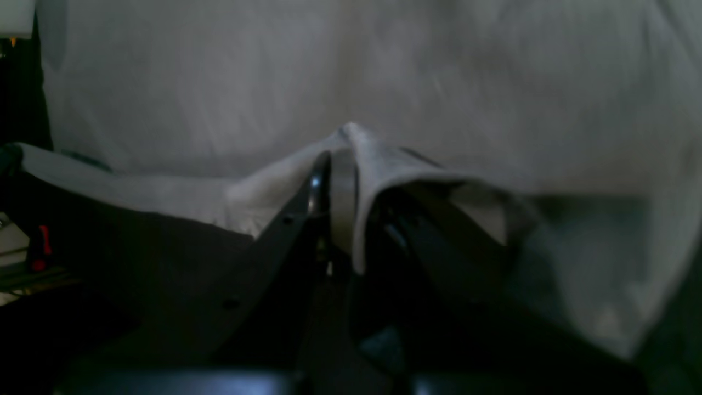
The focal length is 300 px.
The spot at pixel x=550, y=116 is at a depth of 11.9 cm.
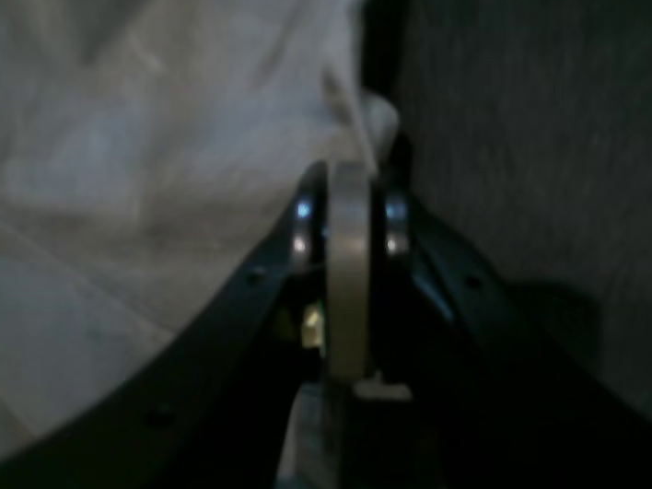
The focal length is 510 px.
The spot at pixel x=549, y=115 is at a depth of 12.5 cm.
